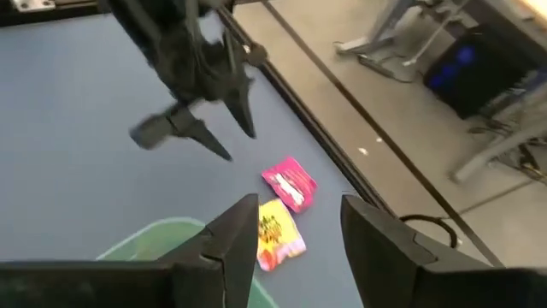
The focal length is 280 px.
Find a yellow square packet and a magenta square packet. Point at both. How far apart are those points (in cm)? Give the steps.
Yellow square packet: pixel (282, 244), depth ≈ 38.9 cm
Magenta square packet: pixel (293, 184), depth ≈ 44.6 cm
Offset in the image plane ≈ 8.1 cm
Depth offset = 44.6 − 38.9 = 5.7 cm
Distance = √(offset in the image plane² + depth offset²) = √(8.1² + 5.7²) = 9.9 cm
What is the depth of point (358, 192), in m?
0.484
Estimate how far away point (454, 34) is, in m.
2.259
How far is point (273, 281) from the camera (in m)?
0.371
